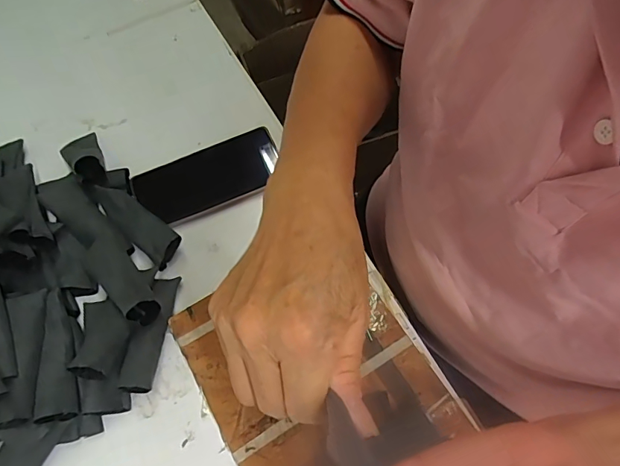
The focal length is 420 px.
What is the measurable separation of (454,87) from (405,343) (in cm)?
22.1

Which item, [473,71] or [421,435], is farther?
[421,435]

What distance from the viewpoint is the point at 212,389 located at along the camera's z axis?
37.1cm

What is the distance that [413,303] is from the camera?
43.2cm

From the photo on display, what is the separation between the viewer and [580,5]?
188mm

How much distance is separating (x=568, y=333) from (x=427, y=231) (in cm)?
11.8

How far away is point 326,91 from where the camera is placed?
10.40 inches

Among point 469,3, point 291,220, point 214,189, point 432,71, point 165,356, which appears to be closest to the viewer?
point 291,220

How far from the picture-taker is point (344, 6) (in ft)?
0.96

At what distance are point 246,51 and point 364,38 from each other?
2.310ft

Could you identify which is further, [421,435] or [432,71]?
[421,435]

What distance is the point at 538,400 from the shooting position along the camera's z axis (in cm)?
33.8

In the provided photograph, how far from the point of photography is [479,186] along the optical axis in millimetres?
269

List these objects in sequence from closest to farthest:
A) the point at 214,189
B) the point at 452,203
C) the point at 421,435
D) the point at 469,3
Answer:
the point at 469,3, the point at 452,203, the point at 421,435, the point at 214,189

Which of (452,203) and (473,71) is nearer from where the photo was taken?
(473,71)

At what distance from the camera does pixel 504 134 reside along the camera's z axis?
23.7cm

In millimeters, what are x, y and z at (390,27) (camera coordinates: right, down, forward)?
(53, -136, 281)

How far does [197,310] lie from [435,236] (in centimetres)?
22.8

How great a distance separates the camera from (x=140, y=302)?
0.36 metres

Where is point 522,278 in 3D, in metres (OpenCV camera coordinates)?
(0.138, 0.030, 0.276)

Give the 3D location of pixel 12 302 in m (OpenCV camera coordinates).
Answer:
(-0.248, 0.058, 0.353)

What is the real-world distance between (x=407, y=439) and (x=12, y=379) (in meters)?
0.31

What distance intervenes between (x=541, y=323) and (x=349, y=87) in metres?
0.20
